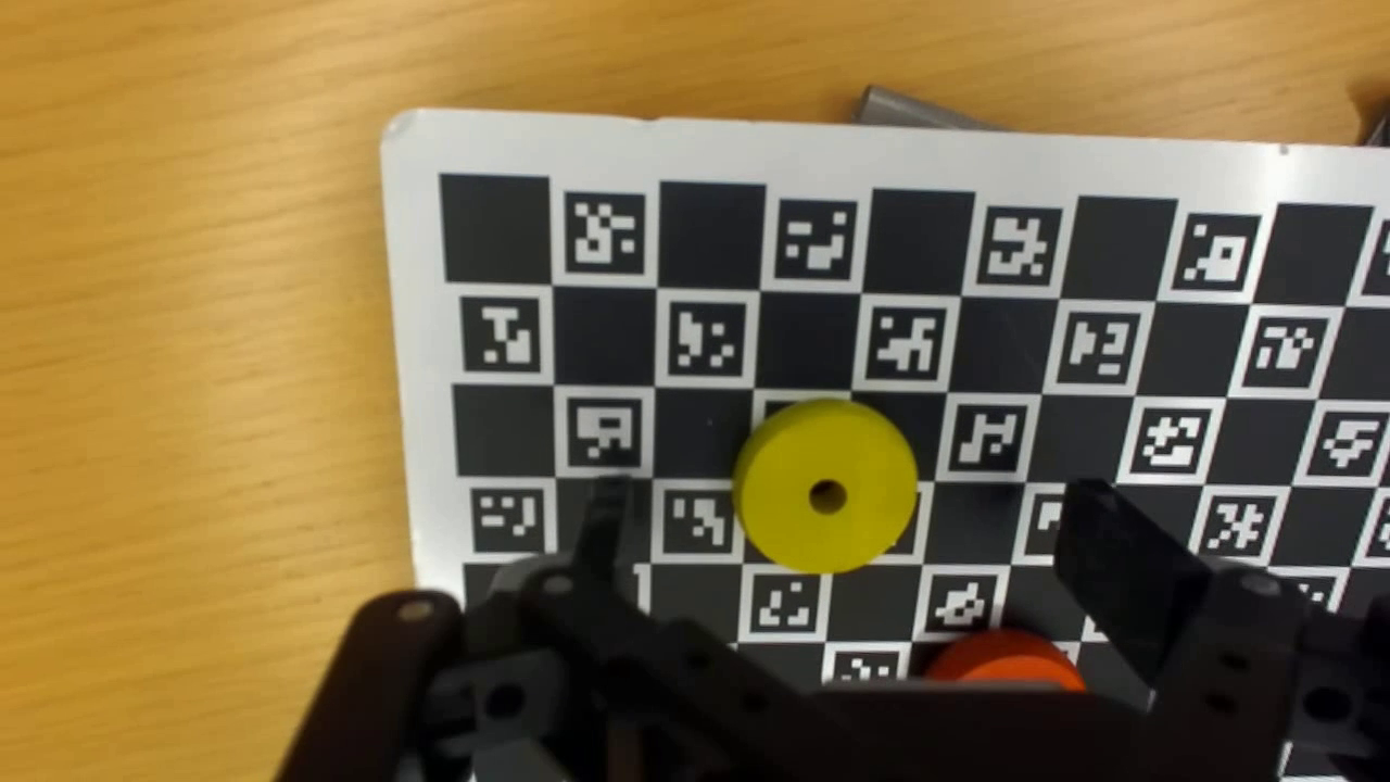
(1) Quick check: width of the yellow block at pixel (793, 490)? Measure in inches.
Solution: 1.4 in.
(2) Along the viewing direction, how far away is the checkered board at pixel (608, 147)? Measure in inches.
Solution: 5.7 in.
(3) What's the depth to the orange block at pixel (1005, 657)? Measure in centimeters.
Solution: 17.2 cm.
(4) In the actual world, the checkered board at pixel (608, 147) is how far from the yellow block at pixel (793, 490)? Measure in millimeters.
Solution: 74 mm.
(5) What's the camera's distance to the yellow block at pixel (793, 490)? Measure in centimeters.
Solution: 15.7 cm.
